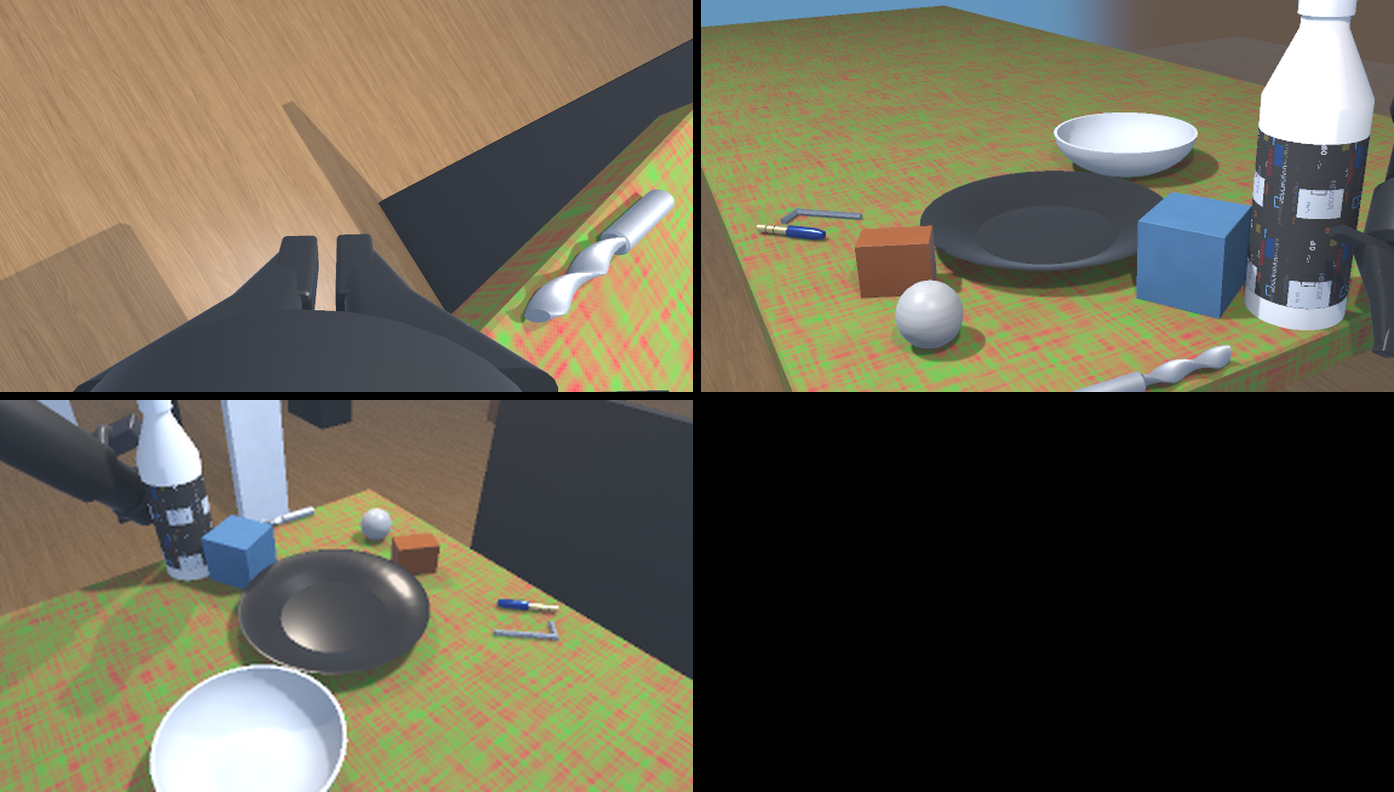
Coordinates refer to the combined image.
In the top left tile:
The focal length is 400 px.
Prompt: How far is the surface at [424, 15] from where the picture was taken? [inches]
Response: Around 56.7in.

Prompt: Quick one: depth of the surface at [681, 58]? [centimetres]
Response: The surface at [681, 58] sits about 48.8cm away.

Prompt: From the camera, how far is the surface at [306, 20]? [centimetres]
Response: About 123.0cm.

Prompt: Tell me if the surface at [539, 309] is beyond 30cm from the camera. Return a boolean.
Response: false

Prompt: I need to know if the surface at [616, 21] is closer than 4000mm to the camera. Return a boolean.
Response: true

